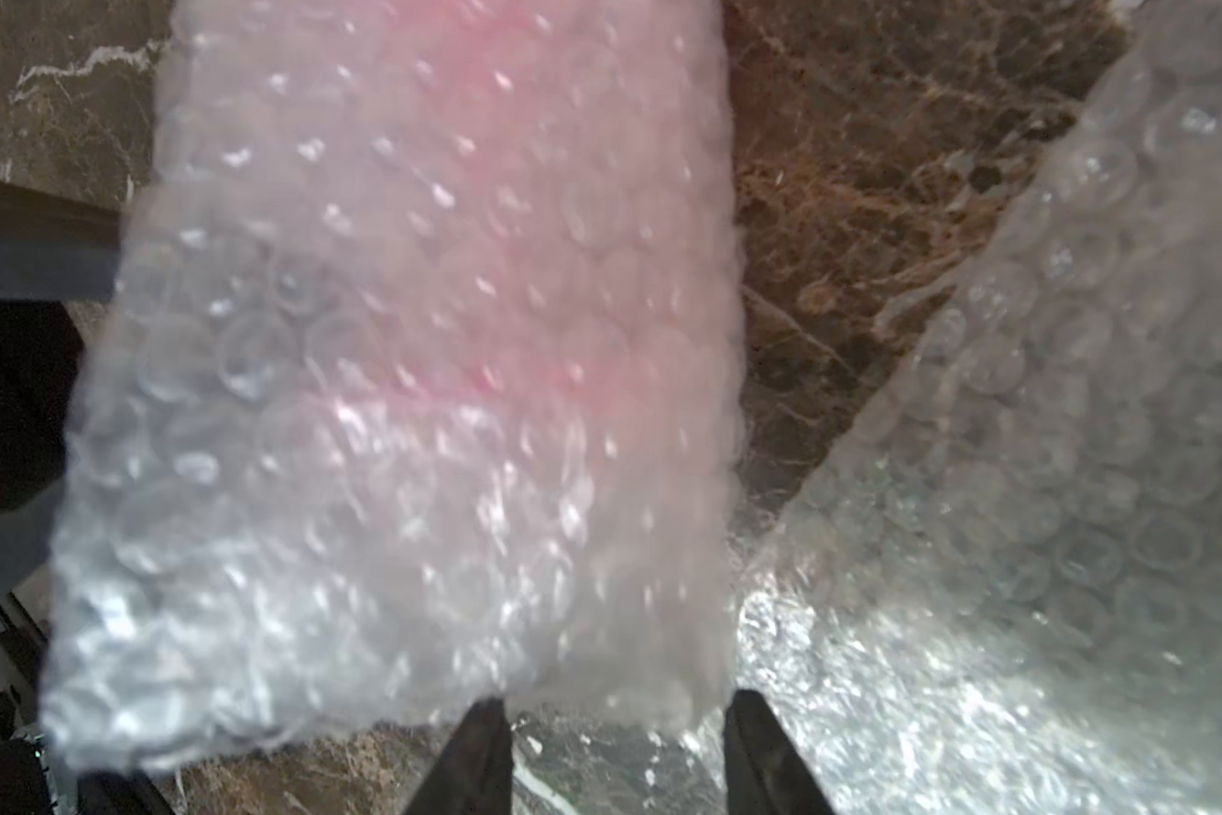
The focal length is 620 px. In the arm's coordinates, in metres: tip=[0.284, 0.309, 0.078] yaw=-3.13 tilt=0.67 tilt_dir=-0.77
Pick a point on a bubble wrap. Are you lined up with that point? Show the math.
Bubble wrap: pixel (1123, 599)
Going straight down, the gripper lands at: (748, 595)
Error right in the image ≈ 0.070 m
Error up in the image ≈ 0.014 m
Image right, in the arm's axes = (cos(yaw), sin(yaw)) = (cos(-3.13), sin(-3.13)) = (-1.000, -0.012)
Image up, in the arm's axes = (-sin(yaw), cos(yaw)) = (0.012, -1.000)
Move = error right · image right + error up · image up = 0.070 · (-1.000, -0.012) + 0.014 · (0.012, -1.000) = (-0.070, -0.015) m
Target = tip + move = (0.284, 0.309) + (-0.070, -0.015) = (0.214, 0.294) m
Length of the move = √((-0.070)² + (-0.015)²) = 0.072 m
Lined up (within 0.02 m)? 0.072 ≥ 0.02, so no
